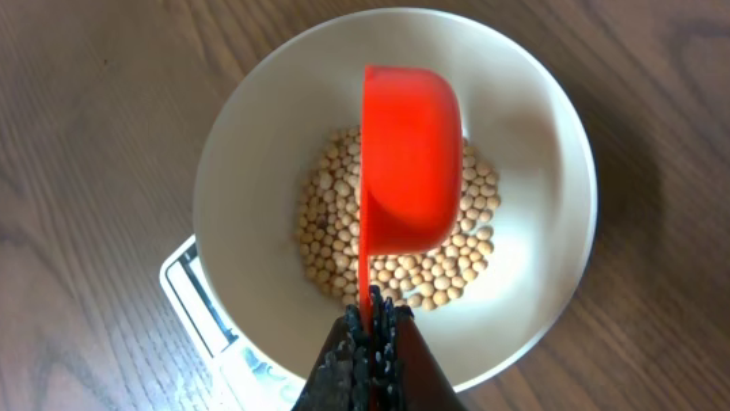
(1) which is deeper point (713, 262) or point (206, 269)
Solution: point (713, 262)
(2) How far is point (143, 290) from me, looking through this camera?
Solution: 30.6 centimetres
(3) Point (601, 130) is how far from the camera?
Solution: 26.9 centimetres
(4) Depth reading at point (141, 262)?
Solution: 31.1 centimetres
